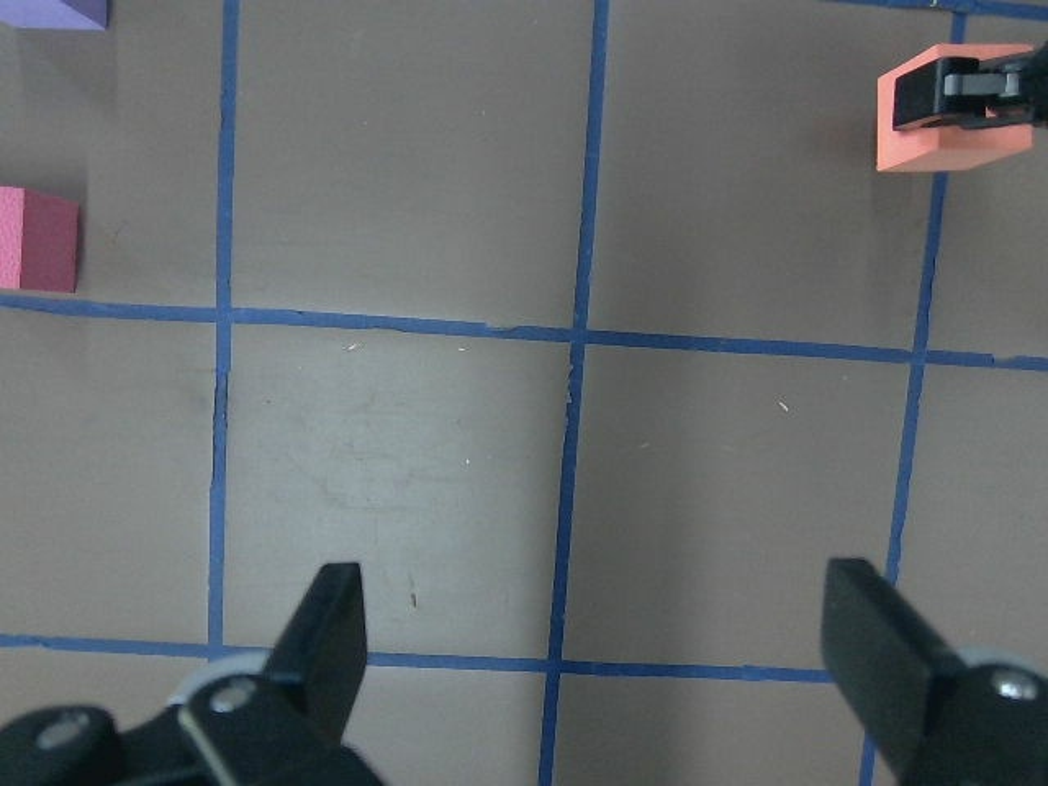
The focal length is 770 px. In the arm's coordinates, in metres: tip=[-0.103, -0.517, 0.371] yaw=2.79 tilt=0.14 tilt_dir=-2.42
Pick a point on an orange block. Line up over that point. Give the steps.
Orange block: pixel (944, 148)
Spot straight below the gripper: (531, 400)
Gap right in the picture ≈ 0.238 m
Gap up in the picture ≈ 0.151 m
Picture right, in the arm's axes = (cos(yaw), sin(yaw)) = (cos(2.79), sin(2.79)) = (-0.939, 0.344)
Picture up, in the arm's axes = (-sin(yaw), cos(yaw)) = (-0.344, -0.939)
Move = gap right × picture right + gap up × picture up = 0.238 × (-0.939, 0.344) + 0.151 × (-0.344, -0.939) = (-0.275, -0.060) m
New position = tip + move = (-0.103, -0.517) + (-0.275, -0.060) = (-0.378, -0.577) m
Length of the move = √((-0.275)² + (-0.060)²) = 0.281 m
Already lined up (within 0.02 m)? 0.281 ≥ 0.02, so no
